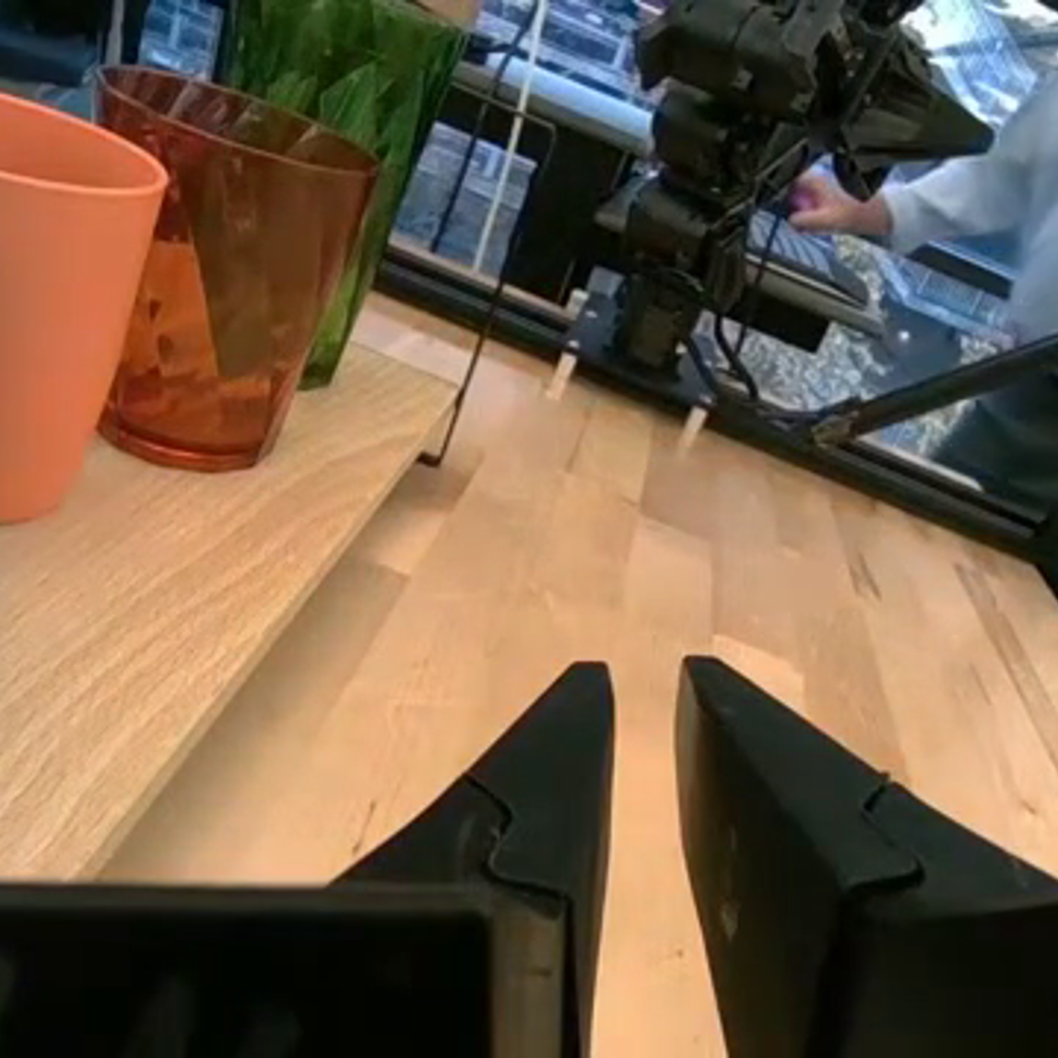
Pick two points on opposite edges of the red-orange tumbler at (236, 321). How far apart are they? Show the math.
Real size ≈ 13.2 cm
Opposite edges: (236, 92), (236, 465)
Size in the image = 465 - 92 = 373 px
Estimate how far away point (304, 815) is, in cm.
28.5
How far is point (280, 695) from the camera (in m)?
0.328
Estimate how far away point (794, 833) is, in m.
0.065
